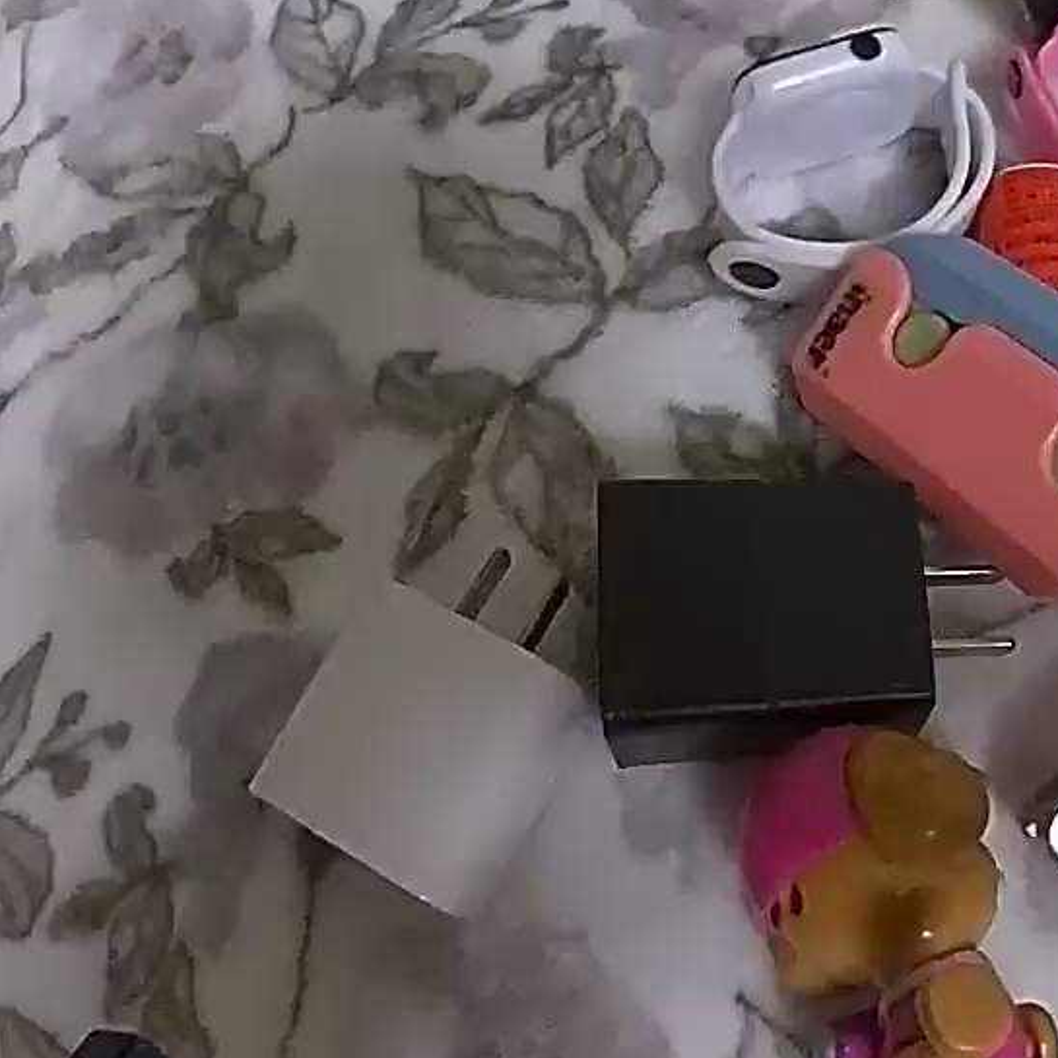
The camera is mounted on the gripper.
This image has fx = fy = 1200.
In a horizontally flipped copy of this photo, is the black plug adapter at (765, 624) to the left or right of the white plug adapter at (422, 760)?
Left
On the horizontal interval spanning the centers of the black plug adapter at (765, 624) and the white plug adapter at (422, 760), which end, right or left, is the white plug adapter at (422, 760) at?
Left
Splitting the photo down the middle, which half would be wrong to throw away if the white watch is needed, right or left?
Right
